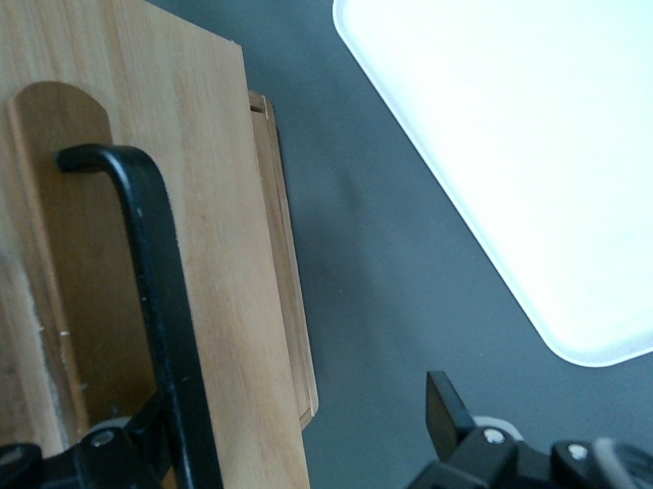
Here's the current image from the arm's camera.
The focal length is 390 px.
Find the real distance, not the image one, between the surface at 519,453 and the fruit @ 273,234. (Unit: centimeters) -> Not in the image.
